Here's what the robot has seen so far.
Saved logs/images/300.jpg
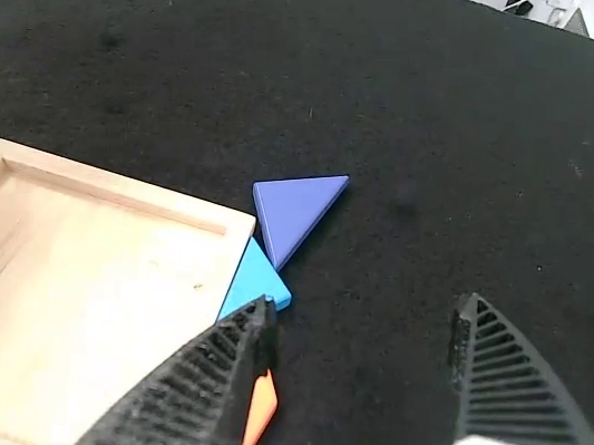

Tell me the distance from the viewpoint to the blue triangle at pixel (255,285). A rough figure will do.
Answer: 20 cm
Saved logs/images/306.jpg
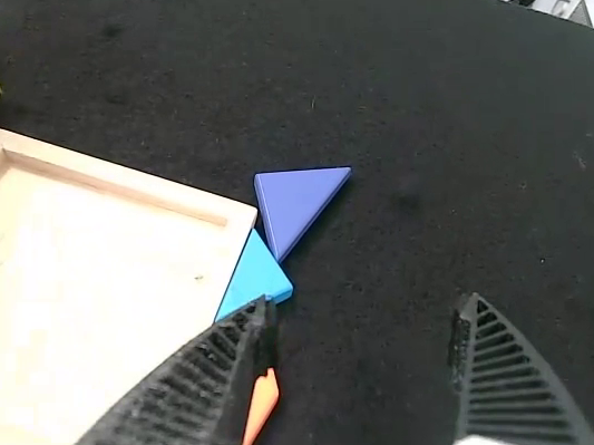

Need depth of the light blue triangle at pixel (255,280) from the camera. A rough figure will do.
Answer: 20 cm
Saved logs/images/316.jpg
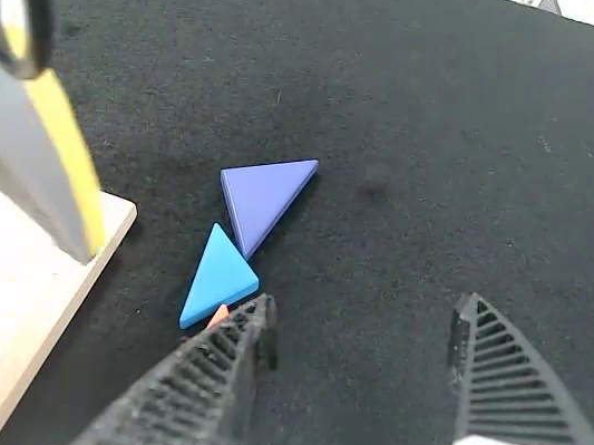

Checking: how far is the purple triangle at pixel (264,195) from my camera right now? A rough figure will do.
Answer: 22 cm
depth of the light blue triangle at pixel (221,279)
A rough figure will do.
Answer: 19 cm
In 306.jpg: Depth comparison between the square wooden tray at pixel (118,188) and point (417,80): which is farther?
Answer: point (417,80)
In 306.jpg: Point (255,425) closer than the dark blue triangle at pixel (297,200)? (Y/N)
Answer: Y
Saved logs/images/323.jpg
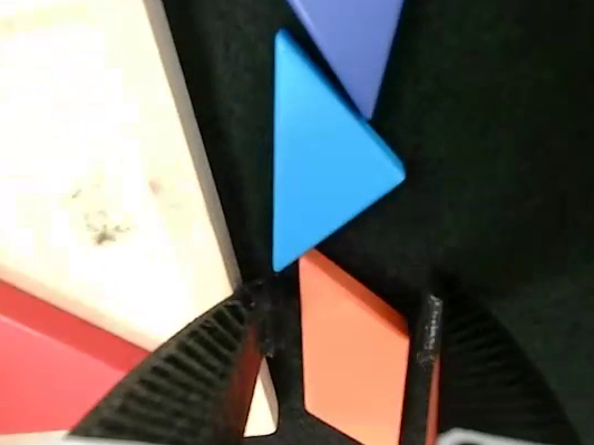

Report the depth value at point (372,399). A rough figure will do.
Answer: 13 cm
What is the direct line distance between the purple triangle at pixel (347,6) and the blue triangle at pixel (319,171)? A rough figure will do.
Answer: 3 cm
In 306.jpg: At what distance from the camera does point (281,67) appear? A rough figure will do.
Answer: 28 cm
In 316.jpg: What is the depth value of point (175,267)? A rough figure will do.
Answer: 20 cm
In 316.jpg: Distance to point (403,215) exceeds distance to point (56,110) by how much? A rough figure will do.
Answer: 11 cm
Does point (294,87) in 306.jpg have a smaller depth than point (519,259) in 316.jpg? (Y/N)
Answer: N
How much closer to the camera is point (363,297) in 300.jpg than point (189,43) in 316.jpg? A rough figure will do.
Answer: 7 cm
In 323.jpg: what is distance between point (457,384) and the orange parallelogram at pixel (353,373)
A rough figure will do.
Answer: 4 cm
